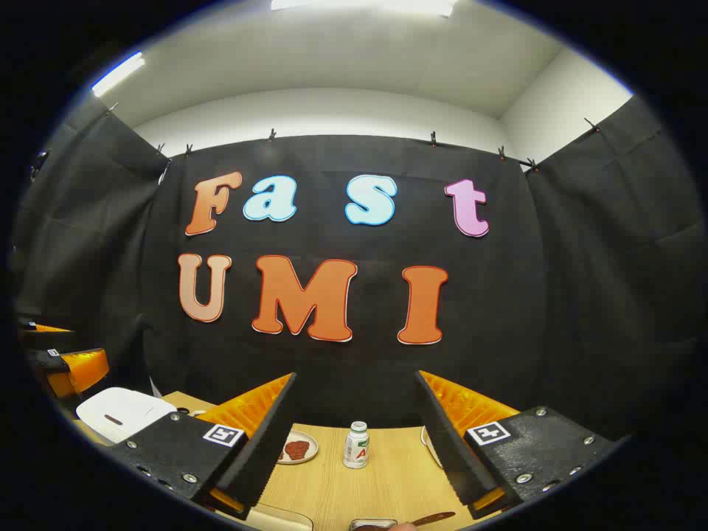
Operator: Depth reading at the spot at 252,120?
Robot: 128.4 cm, roughly.
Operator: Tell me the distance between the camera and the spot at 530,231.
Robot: Roughly 86.6 cm.
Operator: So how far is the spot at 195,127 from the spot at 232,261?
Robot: Close to 148.6 cm.
